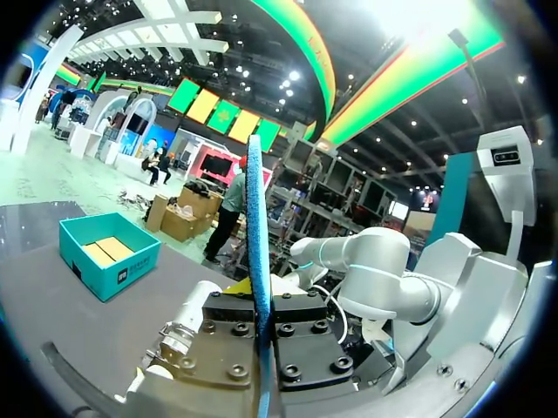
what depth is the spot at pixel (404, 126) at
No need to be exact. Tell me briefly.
Roughly 14 feet.

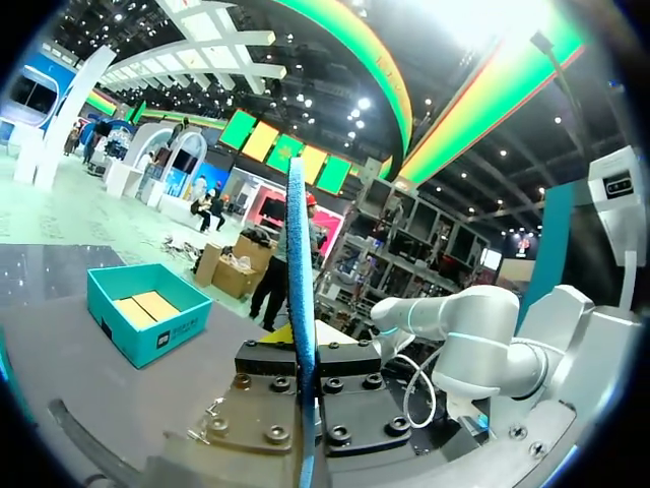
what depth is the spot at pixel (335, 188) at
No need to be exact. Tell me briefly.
Roughly 23 feet.

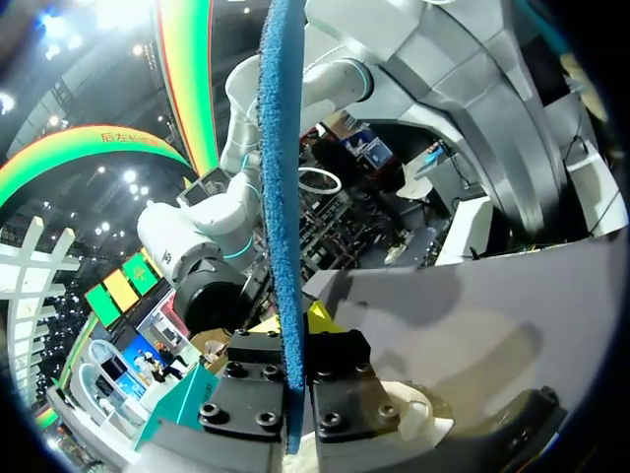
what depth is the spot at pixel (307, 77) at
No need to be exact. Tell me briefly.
Roughly 1 foot.

